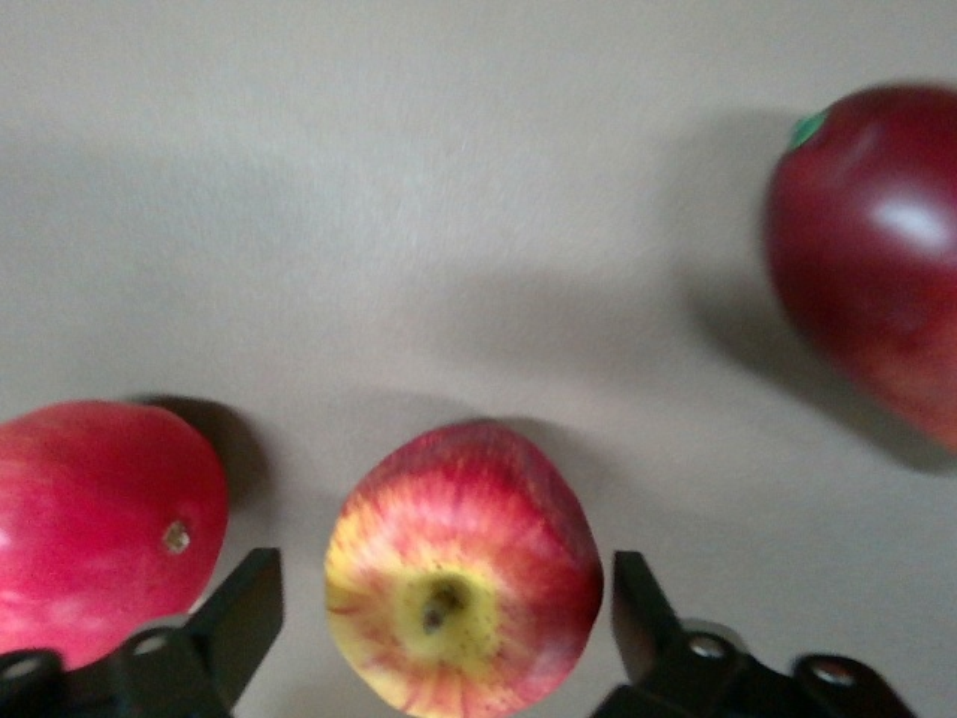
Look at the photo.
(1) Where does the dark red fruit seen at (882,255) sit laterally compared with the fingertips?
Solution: right: 0.093 m
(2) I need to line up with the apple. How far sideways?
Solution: right: 0.006 m
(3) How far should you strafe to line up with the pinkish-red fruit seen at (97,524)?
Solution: left: 0.085 m
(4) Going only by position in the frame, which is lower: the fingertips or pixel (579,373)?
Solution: the fingertips
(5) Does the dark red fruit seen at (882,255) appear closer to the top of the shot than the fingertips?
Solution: yes
